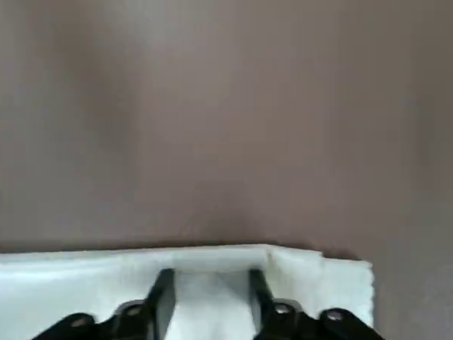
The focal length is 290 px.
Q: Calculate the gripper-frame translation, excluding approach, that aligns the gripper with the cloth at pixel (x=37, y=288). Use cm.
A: 10.2 cm to the left, 0.9 cm down
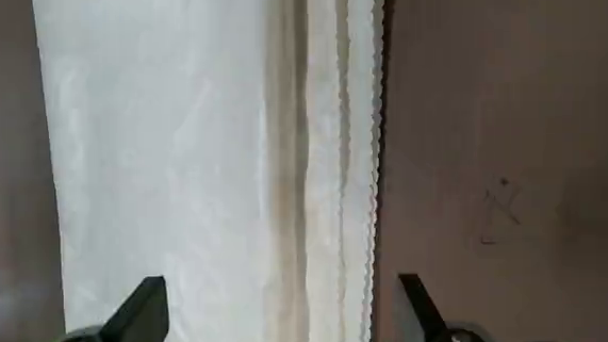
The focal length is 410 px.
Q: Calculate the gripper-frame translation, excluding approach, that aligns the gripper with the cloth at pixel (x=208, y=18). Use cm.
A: 5.4 cm to the left, 11.5 cm up
